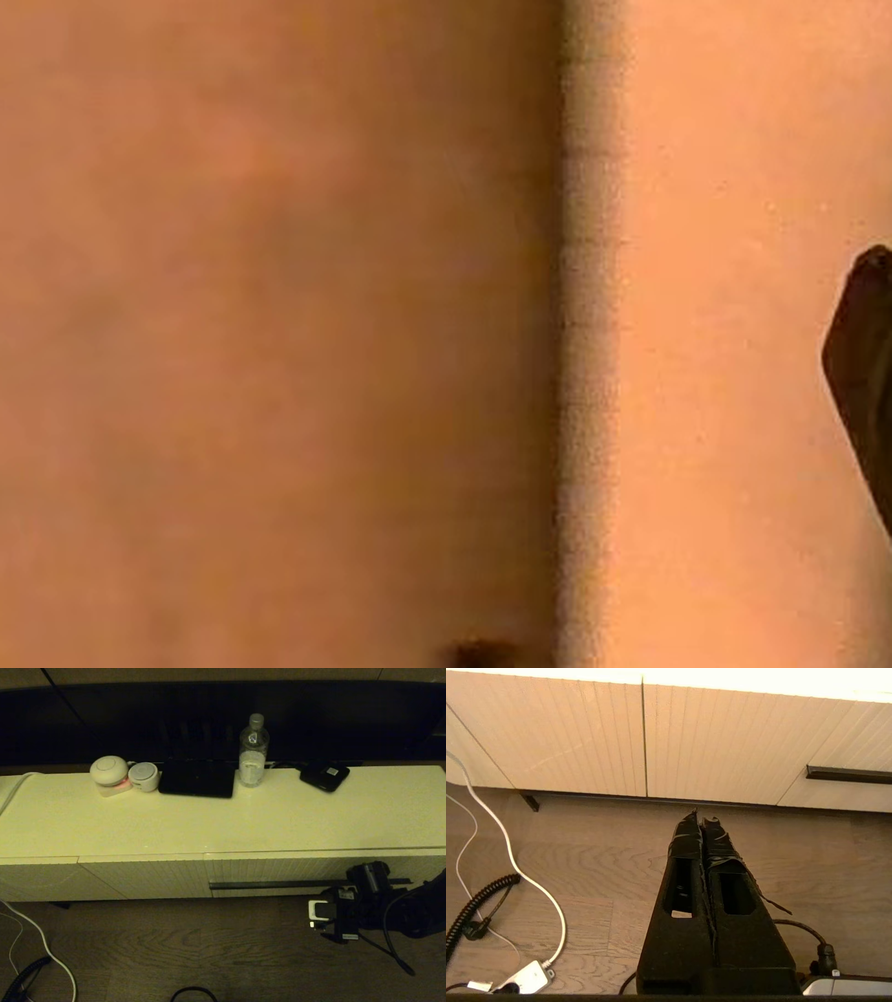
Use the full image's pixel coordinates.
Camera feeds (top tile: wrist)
[request] How much distance separates the camera from the surface at (10,657)?
[reply] around 457 mm
[request] How far is the surface at (542,115) from me, looking through this camera?
[reply] around 448 mm
[request] Say the depth of the surface at (569,113).
[reply] around 452 mm
[request] What distance is the surface at (402,424) from the camera at?
[reply] around 474 mm
[request] How much distance separates the camera from the surface at (378,556)?
[reply] around 492 mm
[request] Estimate the distance between the camera and the surface at (373,134).
[reply] around 431 mm
[request] What depth would a depth sensor at the camera report for the surface at (219,345)?
[reply] around 440 mm
